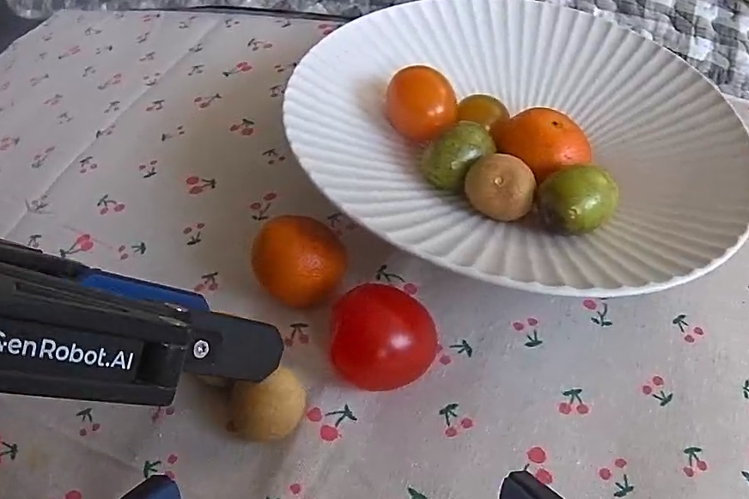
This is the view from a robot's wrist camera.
Suppose I flip the picture like a mirror. Where does the red tomato at 383,335 land relative to the small tan fruit at 264,412: right or left?
Answer:
left
If I pad the canvas so the white ribbed plate at 669,137 ends up centred, which side needs no padding, right or left?
Answer:
left
Which arrow key, right or left, moves a cursor on this image from the red tomato at 383,335 toward the small tan fruit at 264,412?
Answer:
left
When handing tools across in bottom-to-top image order, which of the small tan fruit at 264,412 or the red tomato at 383,335 passes over last?
Answer:
the red tomato
If a horizontal line swept down the image from its top edge, which would it touch first, the red tomato at 383,335 or the small tan fruit at 264,412?
Answer:
the red tomato
